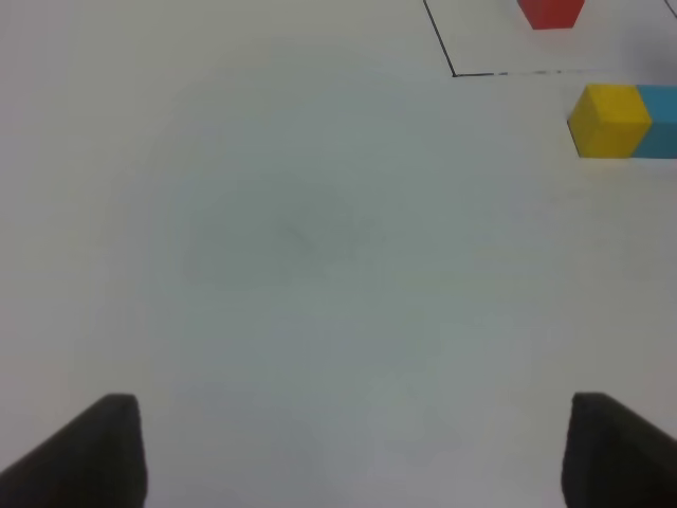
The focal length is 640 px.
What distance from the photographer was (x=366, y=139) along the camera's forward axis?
48.5cm

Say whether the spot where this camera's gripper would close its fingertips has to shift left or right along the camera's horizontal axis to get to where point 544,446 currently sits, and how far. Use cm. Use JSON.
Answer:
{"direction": "right", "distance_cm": 3.1}

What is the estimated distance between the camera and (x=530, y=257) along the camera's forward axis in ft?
1.40

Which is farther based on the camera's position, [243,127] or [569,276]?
[243,127]

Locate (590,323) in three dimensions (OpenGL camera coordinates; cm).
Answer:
(15.2, -4.0, -39.8)

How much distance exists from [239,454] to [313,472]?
1.51 inches

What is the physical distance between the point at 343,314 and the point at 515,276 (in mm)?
118

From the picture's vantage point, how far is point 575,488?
0.10 m

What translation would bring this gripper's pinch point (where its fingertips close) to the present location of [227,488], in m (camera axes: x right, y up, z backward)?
(-0.060, -0.082, -0.191)

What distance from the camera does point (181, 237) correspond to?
40.8 centimetres

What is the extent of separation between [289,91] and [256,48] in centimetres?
6.2

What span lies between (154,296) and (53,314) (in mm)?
55

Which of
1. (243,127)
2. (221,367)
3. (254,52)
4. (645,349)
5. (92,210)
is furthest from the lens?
(254,52)

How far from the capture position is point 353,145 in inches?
18.86

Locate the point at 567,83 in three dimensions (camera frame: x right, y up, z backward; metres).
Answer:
(0.191, 0.150, -0.554)

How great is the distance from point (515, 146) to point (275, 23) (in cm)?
23.8

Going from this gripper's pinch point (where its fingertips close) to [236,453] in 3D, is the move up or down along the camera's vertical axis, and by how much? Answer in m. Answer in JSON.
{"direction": "down", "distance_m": 0.069}

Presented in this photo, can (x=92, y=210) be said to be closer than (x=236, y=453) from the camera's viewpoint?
No

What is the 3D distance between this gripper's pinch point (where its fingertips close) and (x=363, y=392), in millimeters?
234

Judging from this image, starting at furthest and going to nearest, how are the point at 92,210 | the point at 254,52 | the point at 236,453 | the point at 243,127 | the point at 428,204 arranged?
the point at 254,52, the point at 243,127, the point at 428,204, the point at 92,210, the point at 236,453

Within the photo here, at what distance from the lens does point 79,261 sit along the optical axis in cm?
38.9

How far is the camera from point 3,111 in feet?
1.52

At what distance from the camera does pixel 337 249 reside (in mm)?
415

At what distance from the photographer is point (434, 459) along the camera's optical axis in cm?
33.3

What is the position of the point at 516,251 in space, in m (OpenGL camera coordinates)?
(0.115, 0.004, -0.429)

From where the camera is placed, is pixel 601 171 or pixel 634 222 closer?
pixel 634 222

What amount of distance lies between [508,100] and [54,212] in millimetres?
356
